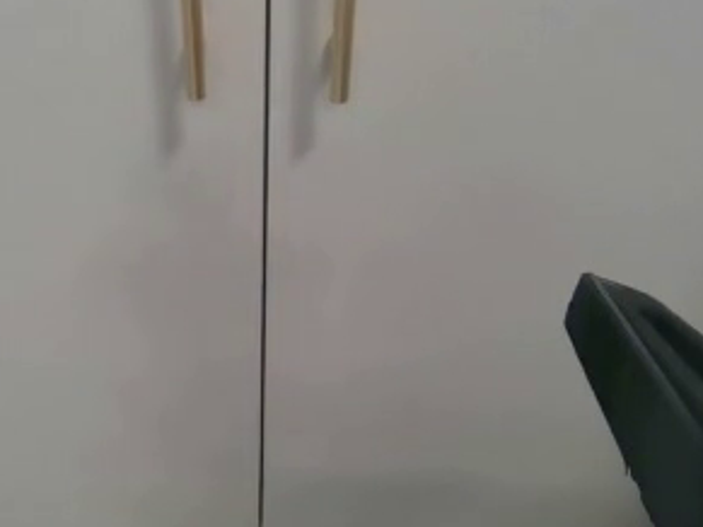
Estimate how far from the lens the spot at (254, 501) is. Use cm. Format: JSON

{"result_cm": 70.4}

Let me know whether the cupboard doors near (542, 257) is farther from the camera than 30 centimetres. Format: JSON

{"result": true}

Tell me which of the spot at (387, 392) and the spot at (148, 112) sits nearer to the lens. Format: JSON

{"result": "spot at (148, 112)"}

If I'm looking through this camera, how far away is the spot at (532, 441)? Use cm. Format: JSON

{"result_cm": 67.4}

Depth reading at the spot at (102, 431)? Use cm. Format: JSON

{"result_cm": 63.6}

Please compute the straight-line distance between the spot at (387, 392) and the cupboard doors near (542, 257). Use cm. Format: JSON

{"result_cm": 15.9}

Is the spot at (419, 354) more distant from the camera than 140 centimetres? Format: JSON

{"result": false}

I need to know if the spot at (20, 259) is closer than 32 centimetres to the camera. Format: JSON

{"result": false}

